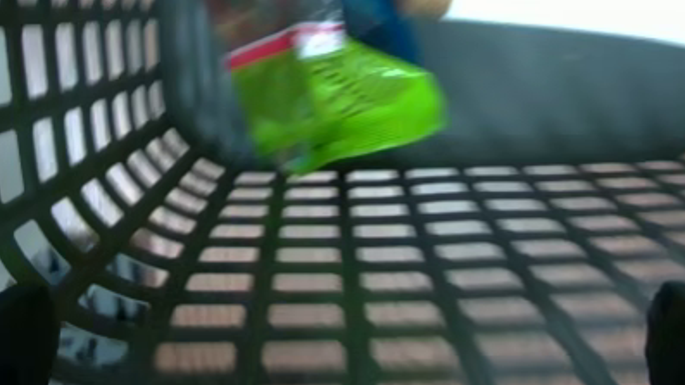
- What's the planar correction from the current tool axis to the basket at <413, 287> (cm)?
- You'd move 2.9 cm right and 9.0 cm down.
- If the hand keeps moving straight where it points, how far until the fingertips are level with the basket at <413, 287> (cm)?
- The basket at <413, 287> is 10.2 cm ahead.
